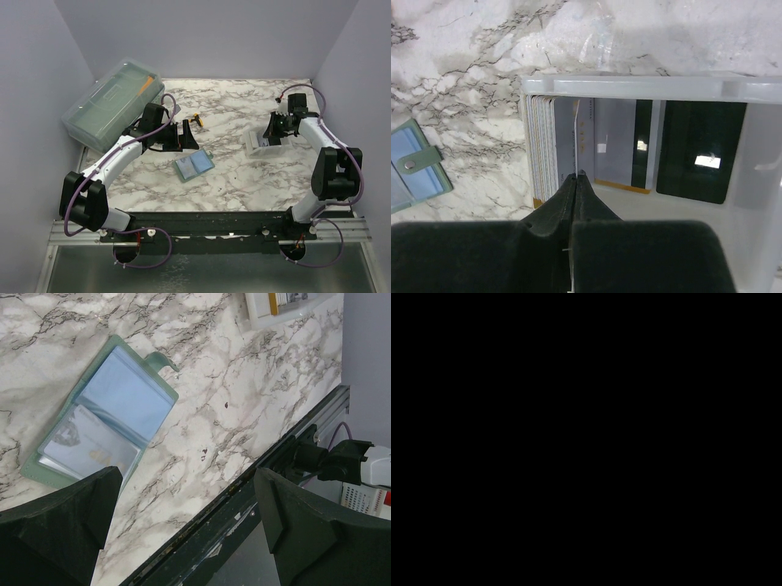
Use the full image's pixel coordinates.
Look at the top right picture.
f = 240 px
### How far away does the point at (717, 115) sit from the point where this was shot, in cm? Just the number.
17.7

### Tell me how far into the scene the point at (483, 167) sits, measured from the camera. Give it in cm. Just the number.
28.4

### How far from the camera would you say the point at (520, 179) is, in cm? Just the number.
27.0

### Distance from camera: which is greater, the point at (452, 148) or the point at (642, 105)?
point at (452, 148)

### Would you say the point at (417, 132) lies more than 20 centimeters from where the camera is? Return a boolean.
True

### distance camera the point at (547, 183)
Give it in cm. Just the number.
18.5

